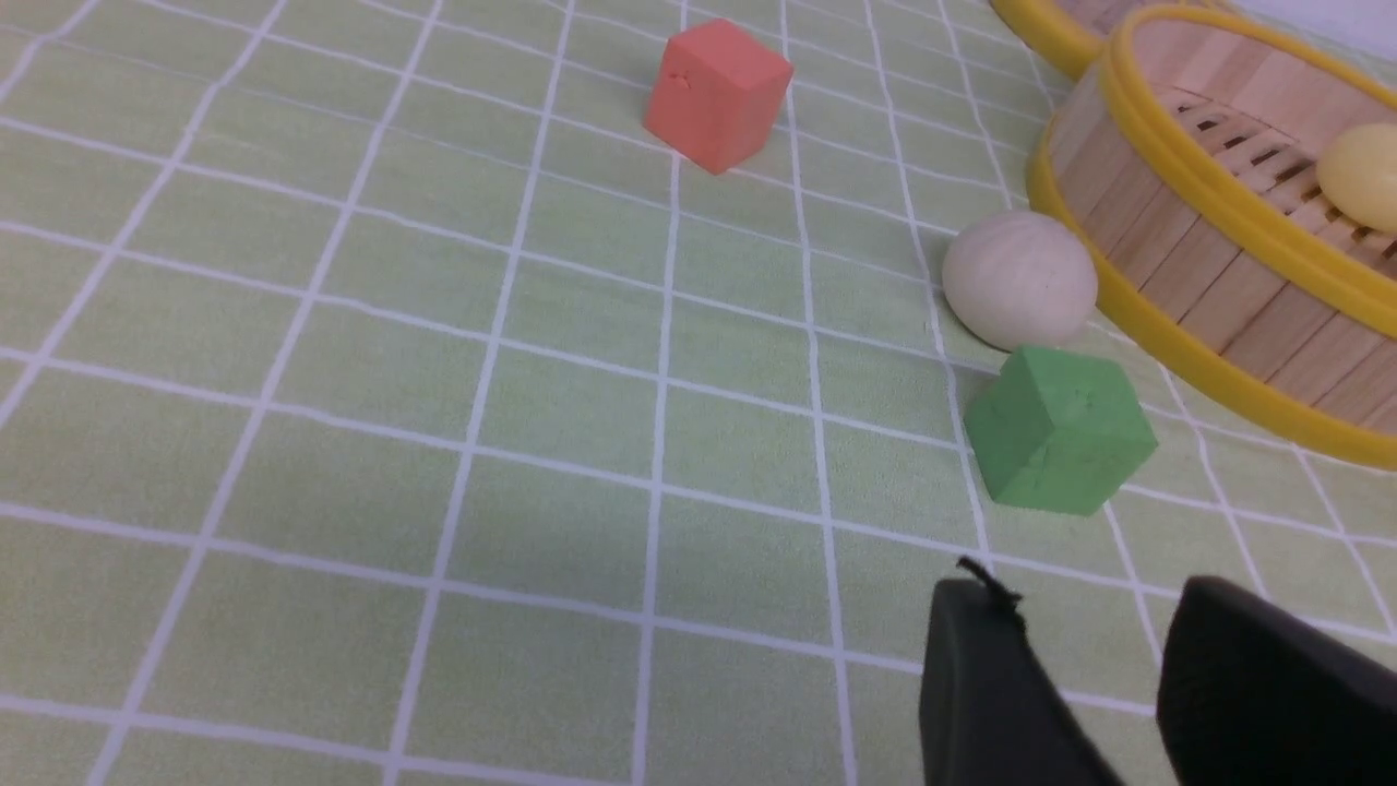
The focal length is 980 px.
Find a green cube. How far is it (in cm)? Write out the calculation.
Location: (1060, 432)
Edge pixels: (991, 498), (1118, 366)
Apparent size = sqrt((1118 - 991)^2 + (498 - 366)^2) = 183 px
Real size ≈ 5.5 cm
Depth = focal length * real size / apparent size = 980 * 5.5 / 183 = 29.5 cm
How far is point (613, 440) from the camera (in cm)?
26.2
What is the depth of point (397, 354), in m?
0.257
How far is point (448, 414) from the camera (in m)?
0.250
